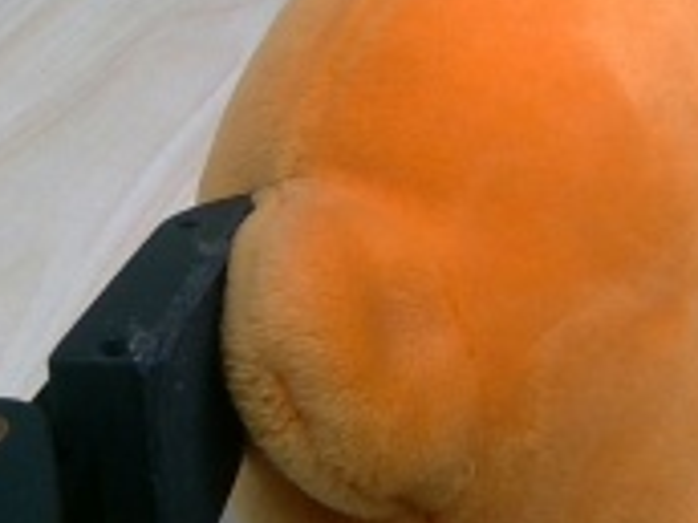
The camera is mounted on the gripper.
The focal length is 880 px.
Need depth of the orange plush toy at x=602, y=216 from the camera. Measure in centimetres. Say it as you would aloud.
Nine centimetres
Need depth of the spot at pixel x=54, y=265 from the camera. Measure in centimetres. Say it as you would aloud.
Twenty centimetres
Need depth of the spot at pixel x=497, y=30 from the camera. Measure in centimetres. Say it as you would aloud.
Nine centimetres
Need depth of the spot at pixel x=383, y=370 from the camera. Measure in centimetres. Say it as you would aloud.
Eight centimetres
Need depth of the spot at pixel x=403, y=66 from the camera. Measure in centimetres. Say it as you would aloud.
Nine centimetres
Need depth of the spot at pixel x=480, y=18 from the camera. Measure in centimetres. Say it as you would aloud.
Nine centimetres
